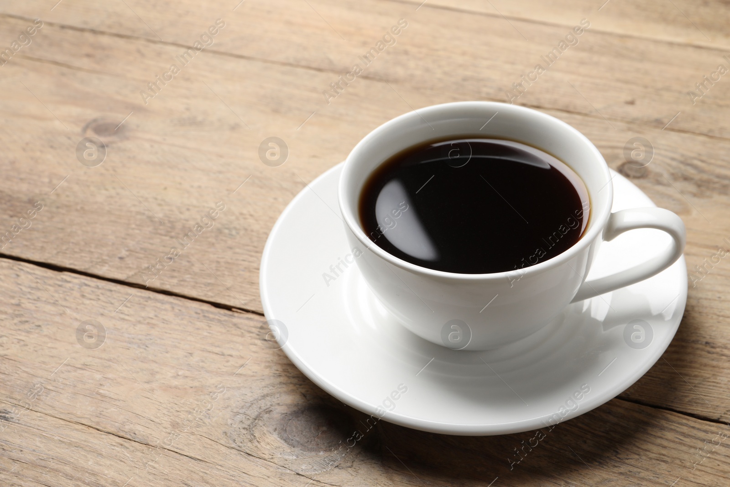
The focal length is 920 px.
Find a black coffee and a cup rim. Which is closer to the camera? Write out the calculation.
Black coffee: at (473, 206), depth ≈ 32.5 cm
Cup rim: at (473, 277), depth ≈ 28.0 cm
Comparison: 28.0 < 32.5
Answer: cup rim
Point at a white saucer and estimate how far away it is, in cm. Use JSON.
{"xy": [447, 374], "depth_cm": 30.7}
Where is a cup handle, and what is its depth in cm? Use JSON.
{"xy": [645, 267], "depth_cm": 30.9}
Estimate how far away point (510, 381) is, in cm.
30.3
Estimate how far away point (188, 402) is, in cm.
32.2
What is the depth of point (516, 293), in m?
0.28
